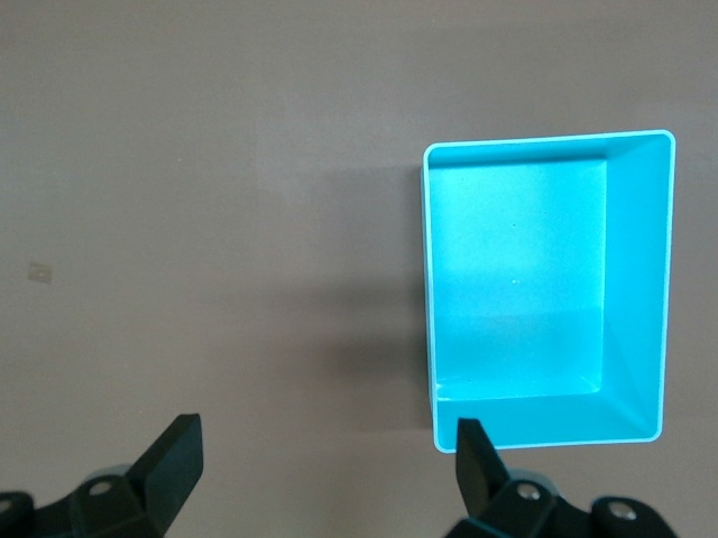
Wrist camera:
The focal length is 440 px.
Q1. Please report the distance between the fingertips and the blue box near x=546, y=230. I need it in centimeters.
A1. approx. 43.9 centimeters

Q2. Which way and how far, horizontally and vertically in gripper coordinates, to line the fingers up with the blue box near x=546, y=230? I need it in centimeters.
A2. right 23.7 centimeters, up 6.7 centimeters

